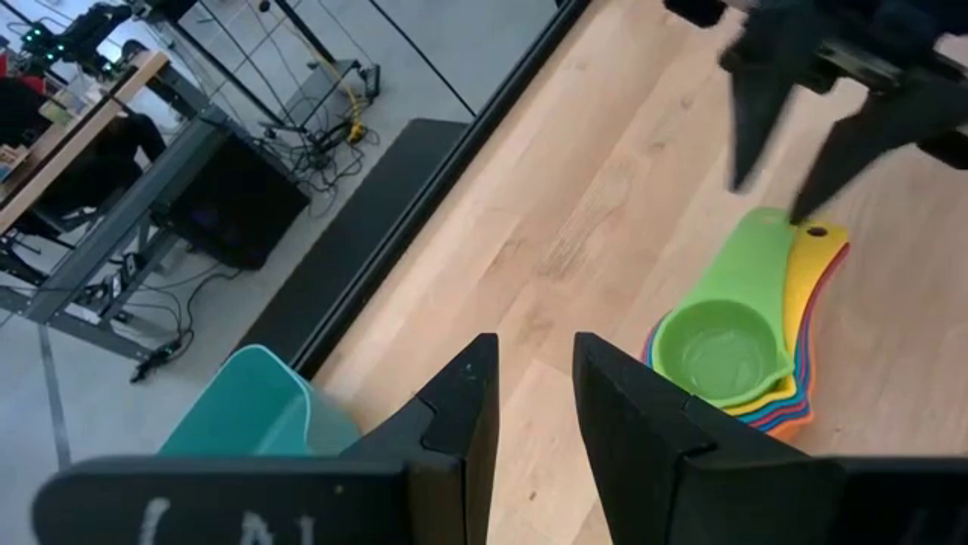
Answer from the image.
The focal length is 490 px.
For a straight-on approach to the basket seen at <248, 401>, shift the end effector 237 millimeters left and 212 millimeters down.
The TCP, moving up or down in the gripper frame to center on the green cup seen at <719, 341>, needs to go 70 millimeters down.
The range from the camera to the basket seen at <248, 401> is 459 millimeters.
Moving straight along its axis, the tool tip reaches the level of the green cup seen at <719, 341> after 147 millimeters.
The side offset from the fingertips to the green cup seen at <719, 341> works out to 118 millimeters right.
